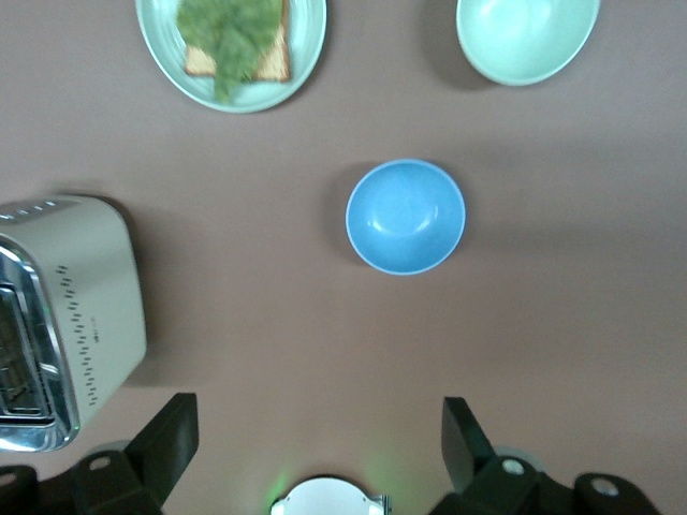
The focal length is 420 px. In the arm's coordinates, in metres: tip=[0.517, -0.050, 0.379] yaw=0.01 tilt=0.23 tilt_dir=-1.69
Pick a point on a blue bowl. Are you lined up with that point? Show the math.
Blue bowl: at (406, 206)
Going straight down, the gripper lands at: (345, 227)
Error right in the picture ≈ 0.075 m
Error up in the picture ≈ 0.015 m
Picture right, in the arm's axes = (cos(yaw), sin(yaw)) = (cos(0.01), sin(0.01)) = (1.000, 0.010)
Picture up, in the arm's axes = (-sin(yaw), cos(yaw)) = (-0.010, 1.000)
Move = error right × picture right + error up × picture up = 0.075 × (1.000, 0.010) + 0.015 × (-0.010, 1.000) = (0.075, 0.016) m
Goal = tip + move = (0.517, -0.050) + (0.075, 0.016) = (0.592, -0.034) m
Length of the move = √(0.075² + 0.016²) = 0.077 m
Lined up (within 0.02 m)? 0.077 ≥ 0.02, so no
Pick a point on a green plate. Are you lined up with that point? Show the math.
Green plate: at (251, 97)
Going straight down, the gripper lands at: (345, 227)
Error right in the picture ≈ -0.105 m
Error up in the picture ≈ 0.147 m
Picture right, in the arm's axes = (cos(yaw), sin(yaw)) = (cos(0.01), sin(0.01)) = (1.000, 0.010)
Picture up, in the arm's axes = (-sin(yaw), cos(yaw)) = (-0.010, 1.000)
Move = error right × picture right + error up × picture up = -0.105 × (1.000, 0.010) + 0.147 × (-0.010, 1.000) = (-0.106, 0.146) m
Goal = tip + move = (0.517, -0.050) + (-0.106, 0.146) = (0.411, 0.096) m
Length of the move = √((-0.106)² + 0.146²) = 0.180 m
Lined up (within 0.02 m)? 0.180 ≥ 0.02, so no
